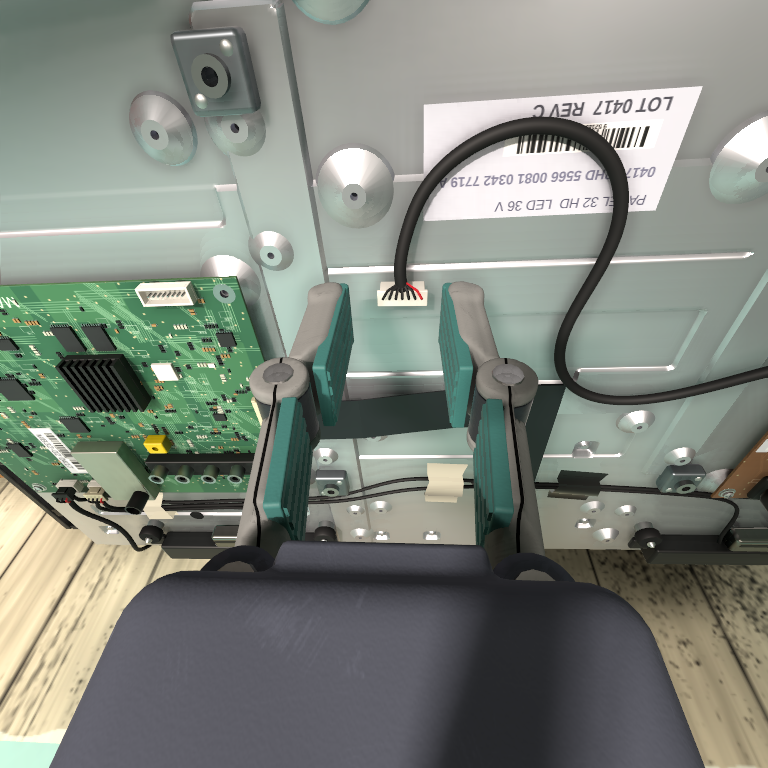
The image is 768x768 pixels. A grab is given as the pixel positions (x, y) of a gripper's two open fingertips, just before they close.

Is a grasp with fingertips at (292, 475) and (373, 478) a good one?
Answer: Yes

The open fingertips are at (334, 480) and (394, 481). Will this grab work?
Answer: No

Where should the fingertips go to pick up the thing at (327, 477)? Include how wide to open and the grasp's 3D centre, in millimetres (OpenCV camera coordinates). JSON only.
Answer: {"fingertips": [[300, 478], [366, 479]], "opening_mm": 42, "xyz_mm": [-33, 61, 264]}

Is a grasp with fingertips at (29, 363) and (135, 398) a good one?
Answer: No

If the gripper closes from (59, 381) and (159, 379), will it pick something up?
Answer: Yes

